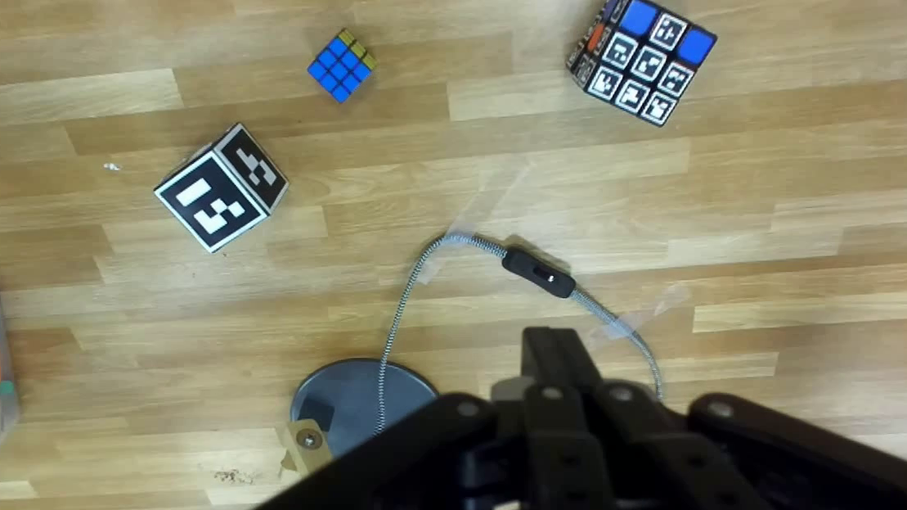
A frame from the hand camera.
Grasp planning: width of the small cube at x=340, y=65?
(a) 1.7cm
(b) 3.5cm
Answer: b
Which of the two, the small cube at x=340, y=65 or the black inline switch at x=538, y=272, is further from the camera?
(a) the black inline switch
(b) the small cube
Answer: a
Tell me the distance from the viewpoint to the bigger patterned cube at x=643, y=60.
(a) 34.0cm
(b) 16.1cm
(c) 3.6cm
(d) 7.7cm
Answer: a
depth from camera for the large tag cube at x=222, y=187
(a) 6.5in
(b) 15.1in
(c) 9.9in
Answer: b
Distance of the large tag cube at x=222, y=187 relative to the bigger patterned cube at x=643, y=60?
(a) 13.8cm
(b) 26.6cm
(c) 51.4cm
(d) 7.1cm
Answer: b
